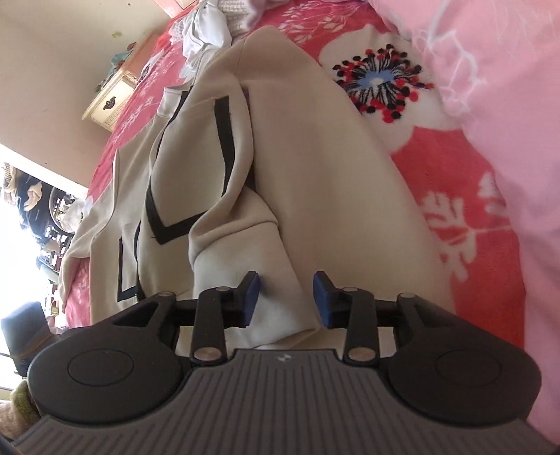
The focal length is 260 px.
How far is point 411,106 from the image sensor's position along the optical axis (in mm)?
213

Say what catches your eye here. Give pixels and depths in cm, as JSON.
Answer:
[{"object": "red floral bedsheet", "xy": [455, 195], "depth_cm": 17.3}, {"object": "nightstand", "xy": [112, 102], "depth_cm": 108.1}]

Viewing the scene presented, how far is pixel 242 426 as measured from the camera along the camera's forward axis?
0.119 feet

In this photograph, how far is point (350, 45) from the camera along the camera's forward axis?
28.1cm

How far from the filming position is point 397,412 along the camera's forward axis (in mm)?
37

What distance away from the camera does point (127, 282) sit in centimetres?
34.0

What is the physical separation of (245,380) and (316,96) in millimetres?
213

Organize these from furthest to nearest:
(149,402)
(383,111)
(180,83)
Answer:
(180,83) > (383,111) > (149,402)

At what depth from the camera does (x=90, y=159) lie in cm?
133.7

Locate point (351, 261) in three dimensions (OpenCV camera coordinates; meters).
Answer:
(0.044, 0.028, 0.166)

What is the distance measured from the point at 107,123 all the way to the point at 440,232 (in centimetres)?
169.8

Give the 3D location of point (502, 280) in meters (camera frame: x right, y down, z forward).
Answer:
(0.156, 0.045, 0.136)

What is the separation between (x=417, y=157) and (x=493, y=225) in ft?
0.28

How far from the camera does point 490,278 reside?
0.14m

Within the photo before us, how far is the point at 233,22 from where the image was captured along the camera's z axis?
419 millimetres

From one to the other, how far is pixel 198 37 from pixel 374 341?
644 millimetres

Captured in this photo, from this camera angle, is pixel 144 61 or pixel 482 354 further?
pixel 144 61

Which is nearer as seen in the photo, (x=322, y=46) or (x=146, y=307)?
(x=146, y=307)
